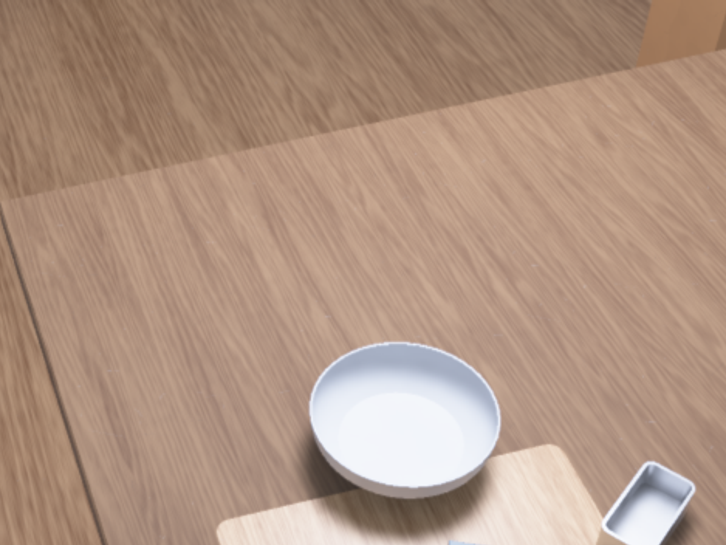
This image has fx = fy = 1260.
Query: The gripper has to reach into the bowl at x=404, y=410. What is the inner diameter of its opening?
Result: 14.2 cm
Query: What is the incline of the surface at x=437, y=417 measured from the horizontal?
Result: 0°
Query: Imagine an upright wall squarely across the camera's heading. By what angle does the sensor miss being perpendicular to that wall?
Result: 47°
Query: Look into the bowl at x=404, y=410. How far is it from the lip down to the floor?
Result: 3.4 cm
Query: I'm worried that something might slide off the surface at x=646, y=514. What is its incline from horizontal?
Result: 0°
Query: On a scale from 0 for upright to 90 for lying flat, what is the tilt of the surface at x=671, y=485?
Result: 1°
